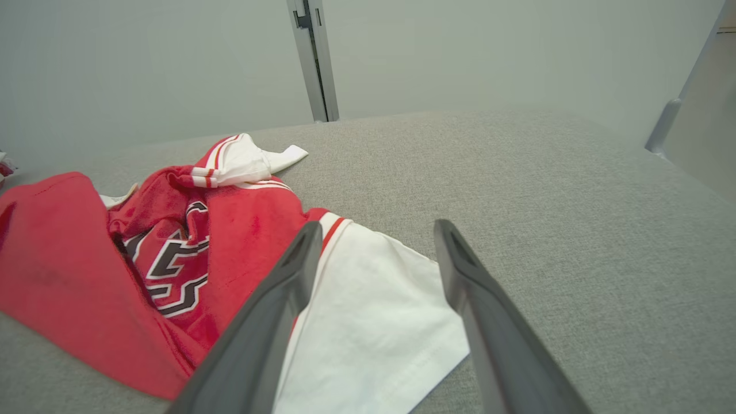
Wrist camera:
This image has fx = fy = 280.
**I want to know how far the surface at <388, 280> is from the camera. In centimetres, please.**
I'd say 19.4 centimetres.

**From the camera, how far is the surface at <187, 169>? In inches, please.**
It's 8.8 inches away.

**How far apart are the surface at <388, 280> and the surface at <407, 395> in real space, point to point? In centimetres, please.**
Approximately 6.7 centimetres.

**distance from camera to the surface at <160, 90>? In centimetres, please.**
73.0 centimetres, roughly.

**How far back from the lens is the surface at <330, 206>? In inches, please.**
It's about 10.6 inches away.

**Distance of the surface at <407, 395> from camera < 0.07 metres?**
no

